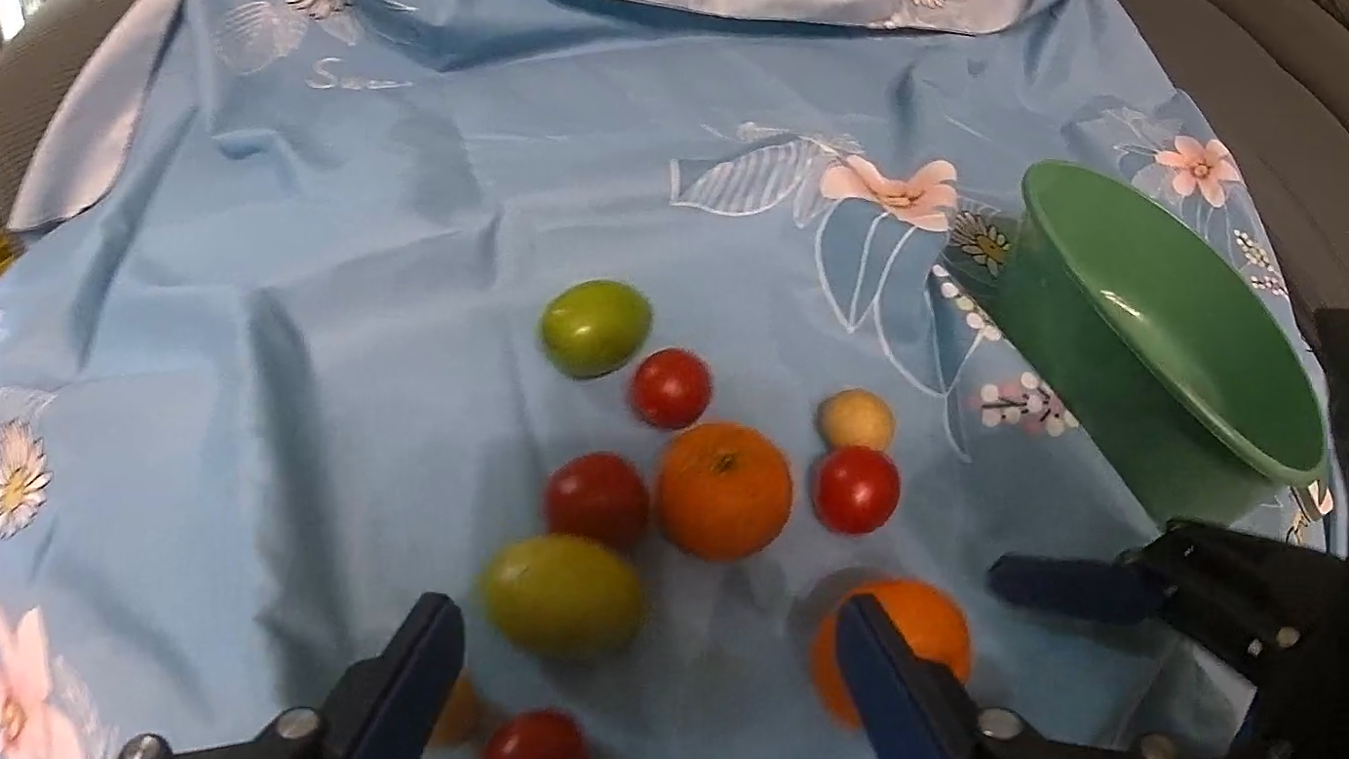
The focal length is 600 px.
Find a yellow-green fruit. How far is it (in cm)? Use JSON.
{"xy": [558, 594], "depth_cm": 14.6}
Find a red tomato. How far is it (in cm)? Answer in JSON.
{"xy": [532, 758], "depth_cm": 13.0}
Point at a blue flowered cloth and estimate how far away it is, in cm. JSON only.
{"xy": [364, 198], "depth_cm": 22.5}
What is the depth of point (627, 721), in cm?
15.5
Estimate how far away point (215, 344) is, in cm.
17.8
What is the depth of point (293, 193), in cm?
26.6
